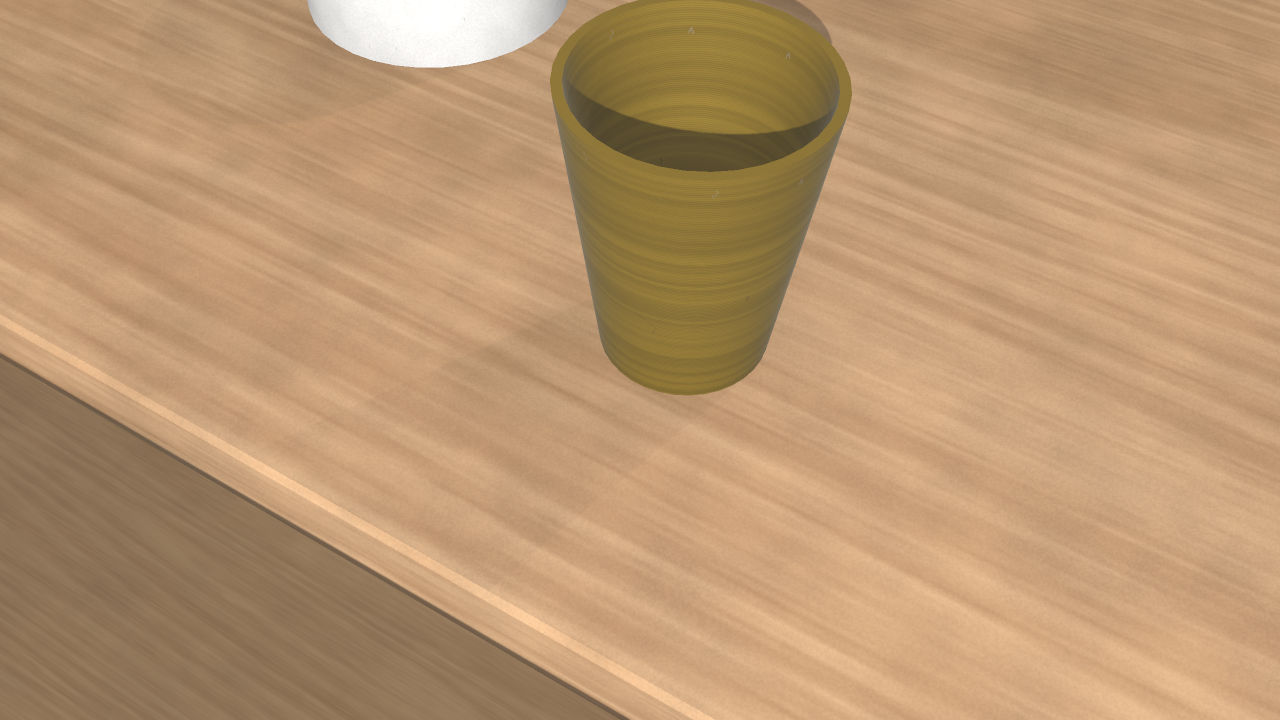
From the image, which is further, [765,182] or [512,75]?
[512,75]

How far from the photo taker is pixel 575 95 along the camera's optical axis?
0.31 m

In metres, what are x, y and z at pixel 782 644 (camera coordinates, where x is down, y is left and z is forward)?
(0.073, -0.036, 0.299)

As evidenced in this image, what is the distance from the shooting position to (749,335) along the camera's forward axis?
1.090 feet

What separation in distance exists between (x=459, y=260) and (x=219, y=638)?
68.2cm

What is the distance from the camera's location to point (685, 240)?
0.29 meters

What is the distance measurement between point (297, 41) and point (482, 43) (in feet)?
0.25

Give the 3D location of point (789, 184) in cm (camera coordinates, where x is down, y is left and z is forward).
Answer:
(-4.2, -3.6, 28.0)

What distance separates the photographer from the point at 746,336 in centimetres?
33.1

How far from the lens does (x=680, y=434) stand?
34.0cm

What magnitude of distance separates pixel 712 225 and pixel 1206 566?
16.4 centimetres

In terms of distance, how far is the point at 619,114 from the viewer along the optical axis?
331 mm

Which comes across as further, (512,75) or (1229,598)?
(512,75)

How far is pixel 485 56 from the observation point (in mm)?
451

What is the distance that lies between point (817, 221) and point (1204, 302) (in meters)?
0.13

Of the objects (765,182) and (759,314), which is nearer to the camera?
(765,182)

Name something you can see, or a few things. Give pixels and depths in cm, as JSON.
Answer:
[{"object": "cup", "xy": [694, 232], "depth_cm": 28.5}]

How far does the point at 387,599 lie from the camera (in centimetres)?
97.3
